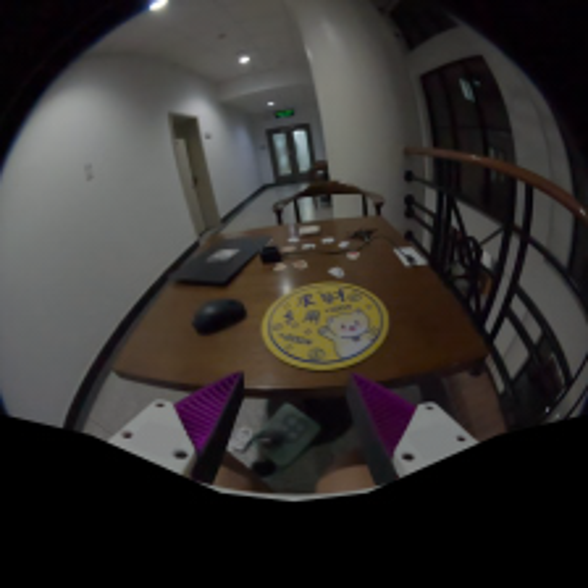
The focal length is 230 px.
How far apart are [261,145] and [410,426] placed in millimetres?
7566

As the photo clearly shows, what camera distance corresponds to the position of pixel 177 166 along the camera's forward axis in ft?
8.094

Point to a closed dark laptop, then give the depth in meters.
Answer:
(216, 263), 0.647 meters

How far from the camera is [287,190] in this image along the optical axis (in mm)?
6075

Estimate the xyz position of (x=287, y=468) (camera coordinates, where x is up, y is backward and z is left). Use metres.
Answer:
(-0.753, -0.770, 0.030)

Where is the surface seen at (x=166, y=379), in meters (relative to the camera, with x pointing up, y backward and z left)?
(-0.144, -0.322, 0.214)

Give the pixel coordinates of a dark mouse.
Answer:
(219, 316)

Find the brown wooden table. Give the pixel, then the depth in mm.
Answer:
(395, 284), 449 mm

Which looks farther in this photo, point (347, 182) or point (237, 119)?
point (237, 119)

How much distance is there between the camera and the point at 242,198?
16.540ft

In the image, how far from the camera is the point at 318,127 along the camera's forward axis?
5.518m

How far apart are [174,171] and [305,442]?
3201mm

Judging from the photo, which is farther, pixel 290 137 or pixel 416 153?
pixel 290 137

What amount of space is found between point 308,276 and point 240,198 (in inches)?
197.80

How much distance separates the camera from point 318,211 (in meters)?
3.950

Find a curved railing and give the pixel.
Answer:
(515,237)

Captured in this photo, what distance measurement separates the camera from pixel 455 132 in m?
3.076

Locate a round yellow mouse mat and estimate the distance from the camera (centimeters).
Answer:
[321,326], 38.1 centimeters

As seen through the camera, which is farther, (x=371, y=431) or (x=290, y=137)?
(x=290, y=137)

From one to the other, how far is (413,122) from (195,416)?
6.356 feet

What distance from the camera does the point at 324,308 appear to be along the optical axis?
16.55 inches

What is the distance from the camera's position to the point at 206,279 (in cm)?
56.6

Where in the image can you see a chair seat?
(295, 447)
